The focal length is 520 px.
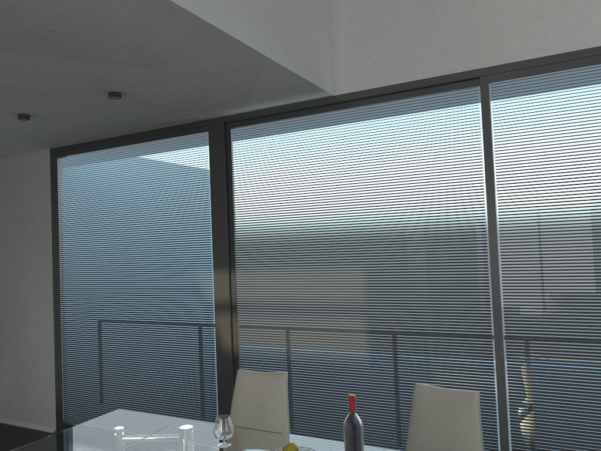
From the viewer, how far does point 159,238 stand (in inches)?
173

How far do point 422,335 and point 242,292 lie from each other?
1.42m

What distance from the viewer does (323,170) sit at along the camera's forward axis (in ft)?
12.1

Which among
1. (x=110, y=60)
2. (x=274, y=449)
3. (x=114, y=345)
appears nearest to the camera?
(x=274, y=449)

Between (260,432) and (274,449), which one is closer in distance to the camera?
(274,449)

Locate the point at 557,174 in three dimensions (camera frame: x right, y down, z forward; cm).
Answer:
(148, -29, 299)

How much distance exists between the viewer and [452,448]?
92.8 inches

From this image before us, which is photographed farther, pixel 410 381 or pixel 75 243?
pixel 75 243

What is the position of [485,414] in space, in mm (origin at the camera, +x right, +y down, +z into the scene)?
(1120, 1141, 3148)

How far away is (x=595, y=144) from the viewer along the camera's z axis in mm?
2900

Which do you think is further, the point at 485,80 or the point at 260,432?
the point at 485,80

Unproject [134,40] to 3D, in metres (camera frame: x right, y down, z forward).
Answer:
(-0.82, -0.91, 2.56)

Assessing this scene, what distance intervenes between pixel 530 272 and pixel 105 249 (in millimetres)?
3473

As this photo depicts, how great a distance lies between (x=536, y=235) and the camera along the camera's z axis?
3.03 m

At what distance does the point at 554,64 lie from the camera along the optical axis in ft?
9.84

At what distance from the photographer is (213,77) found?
3.16m

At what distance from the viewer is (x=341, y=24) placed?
3627 millimetres

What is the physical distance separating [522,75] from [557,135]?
0.42m

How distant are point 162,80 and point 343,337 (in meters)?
2.05

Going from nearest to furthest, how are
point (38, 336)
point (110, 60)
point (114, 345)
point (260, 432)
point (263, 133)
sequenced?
point (260, 432)
point (110, 60)
point (263, 133)
point (114, 345)
point (38, 336)

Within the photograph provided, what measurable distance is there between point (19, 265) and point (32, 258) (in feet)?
0.70

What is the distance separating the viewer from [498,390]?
3.11 meters

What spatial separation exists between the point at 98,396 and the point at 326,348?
232cm
